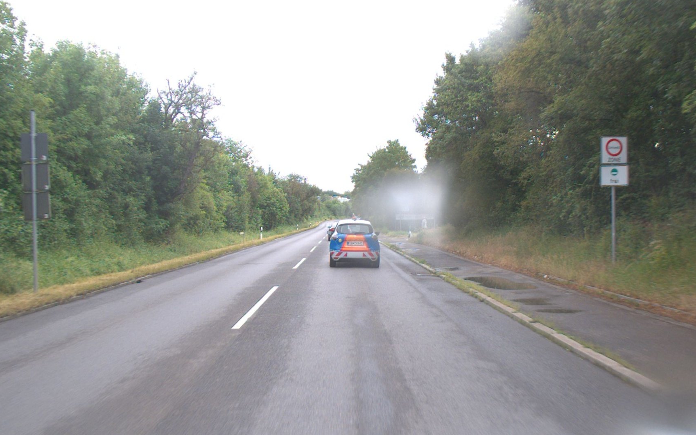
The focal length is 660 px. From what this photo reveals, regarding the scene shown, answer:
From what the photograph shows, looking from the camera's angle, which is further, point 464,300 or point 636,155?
point 636,155

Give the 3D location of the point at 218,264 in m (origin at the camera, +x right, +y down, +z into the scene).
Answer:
(-5.01, 1.72, 25.71)

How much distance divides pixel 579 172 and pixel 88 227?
726 inches

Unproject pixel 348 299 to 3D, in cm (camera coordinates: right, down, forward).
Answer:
(1, 151, 1283)

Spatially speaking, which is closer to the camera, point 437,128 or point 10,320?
point 10,320

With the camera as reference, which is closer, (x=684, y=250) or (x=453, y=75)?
(x=684, y=250)

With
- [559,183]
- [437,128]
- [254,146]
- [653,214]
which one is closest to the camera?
[653,214]

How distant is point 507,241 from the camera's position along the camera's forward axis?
75.8 ft

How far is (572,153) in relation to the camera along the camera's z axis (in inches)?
765

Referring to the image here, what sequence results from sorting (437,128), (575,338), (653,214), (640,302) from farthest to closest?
(437,128) → (653,214) → (640,302) → (575,338)

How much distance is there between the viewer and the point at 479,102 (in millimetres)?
28771

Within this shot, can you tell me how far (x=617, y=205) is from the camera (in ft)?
57.5

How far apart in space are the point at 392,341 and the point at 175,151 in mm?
29225

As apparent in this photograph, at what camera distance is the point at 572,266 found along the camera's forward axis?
1570 cm

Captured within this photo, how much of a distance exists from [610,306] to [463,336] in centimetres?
372

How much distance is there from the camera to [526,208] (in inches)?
978

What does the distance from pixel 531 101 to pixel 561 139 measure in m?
2.85

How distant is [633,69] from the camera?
1482cm

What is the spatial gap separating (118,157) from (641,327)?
23481 millimetres

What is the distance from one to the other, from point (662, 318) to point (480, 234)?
20.2 metres

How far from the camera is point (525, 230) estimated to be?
23285mm

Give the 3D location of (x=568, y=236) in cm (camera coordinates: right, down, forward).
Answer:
(647, 55, 1927)

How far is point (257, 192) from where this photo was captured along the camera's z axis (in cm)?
7025
